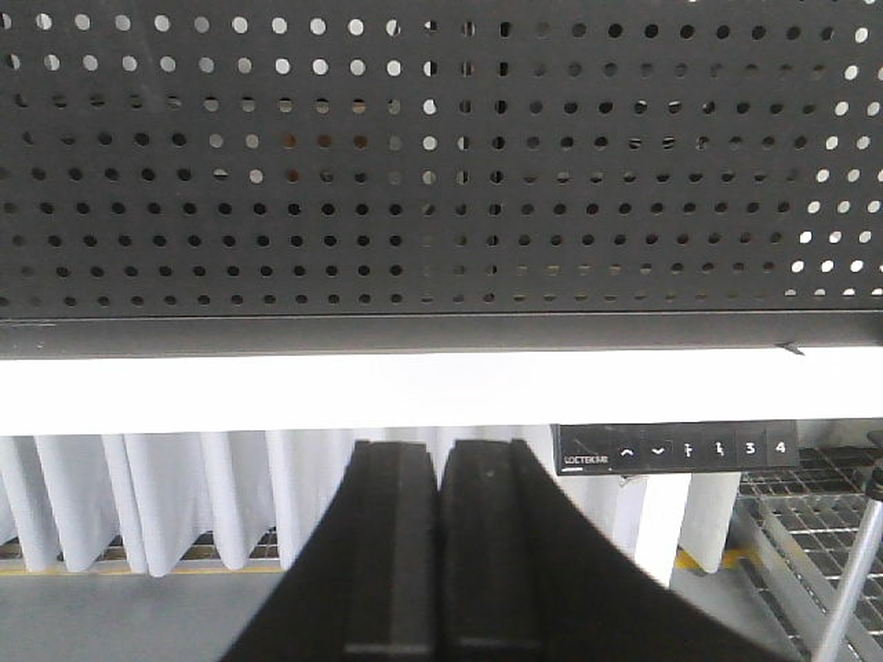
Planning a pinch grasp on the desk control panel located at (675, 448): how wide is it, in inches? 1 inch
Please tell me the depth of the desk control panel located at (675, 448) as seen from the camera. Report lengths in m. 0.36 metres
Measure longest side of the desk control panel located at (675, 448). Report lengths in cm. 14 centimetres
